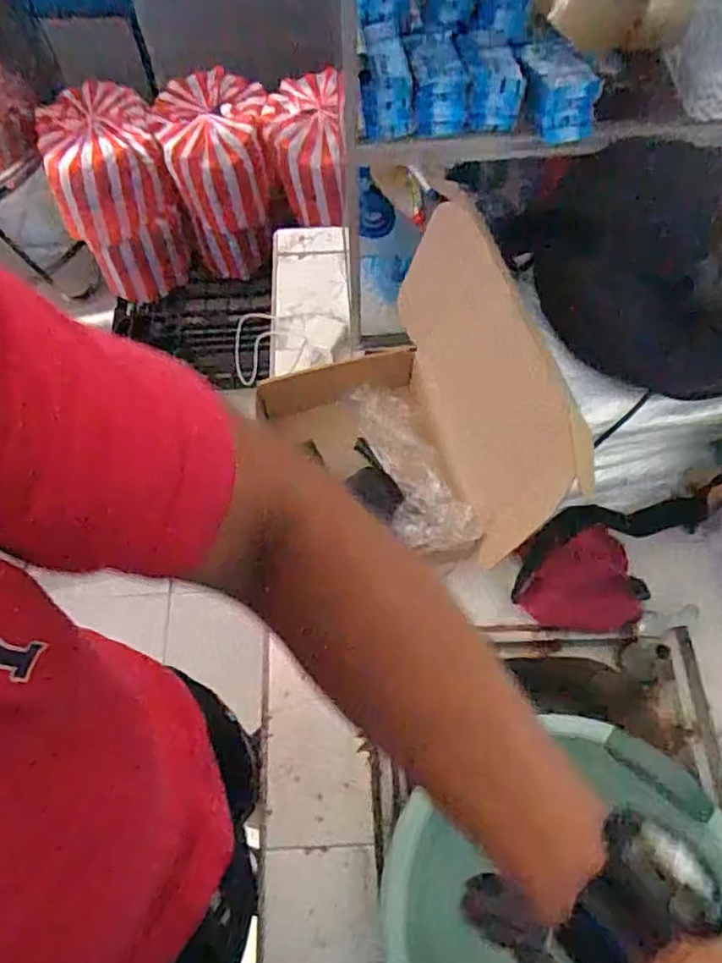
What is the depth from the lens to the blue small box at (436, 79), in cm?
64.9
